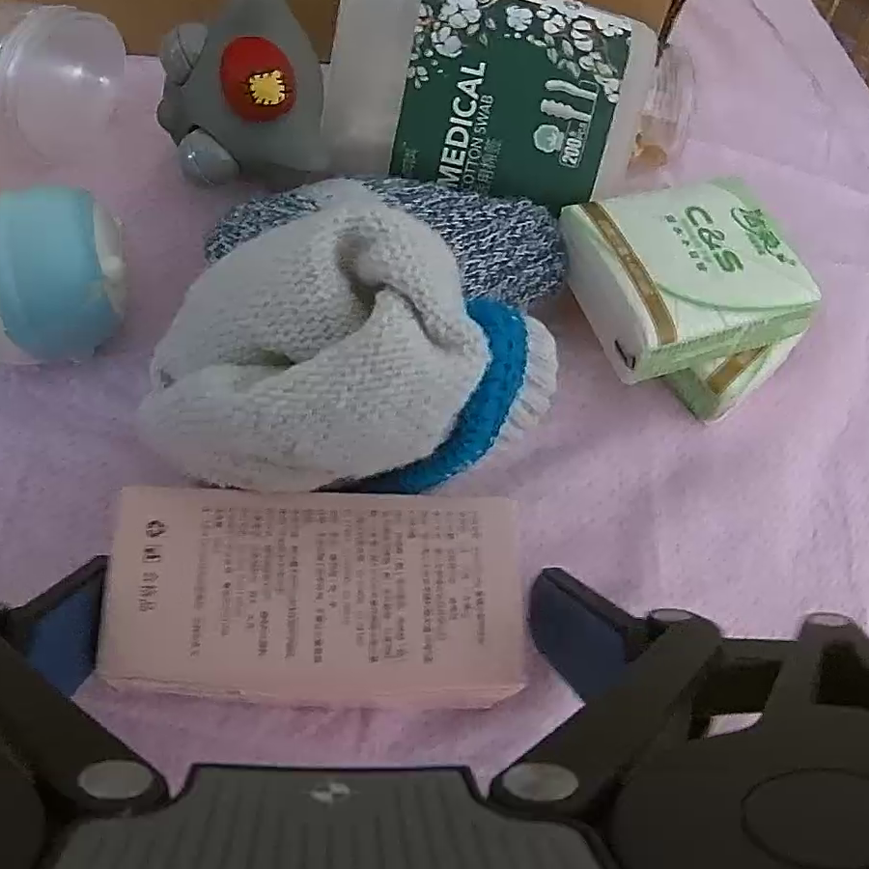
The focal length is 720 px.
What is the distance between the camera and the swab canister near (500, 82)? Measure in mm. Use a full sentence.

Looking through the camera, the swab canister near (500, 82) is about 165 millimetres away.

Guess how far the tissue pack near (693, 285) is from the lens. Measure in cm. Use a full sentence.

From the viewpoint of this photo, the tissue pack near (693, 285) is 15.5 centimetres away.

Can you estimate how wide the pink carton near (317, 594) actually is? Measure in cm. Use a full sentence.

The true width of the pink carton near (317, 594) is 3.7 centimetres.

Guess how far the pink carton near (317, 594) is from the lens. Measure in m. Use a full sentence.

The pink carton near (317, 594) sits 0.118 metres from the camera.

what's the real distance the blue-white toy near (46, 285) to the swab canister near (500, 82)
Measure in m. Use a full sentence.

Taking depth into account, the blue-white toy near (46, 285) and the swab canister near (500, 82) are 0.121 metres apart.

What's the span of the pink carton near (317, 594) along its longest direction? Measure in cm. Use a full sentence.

A ruler laid along the pink carton near (317, 594) would read about 7.3 centimetres.

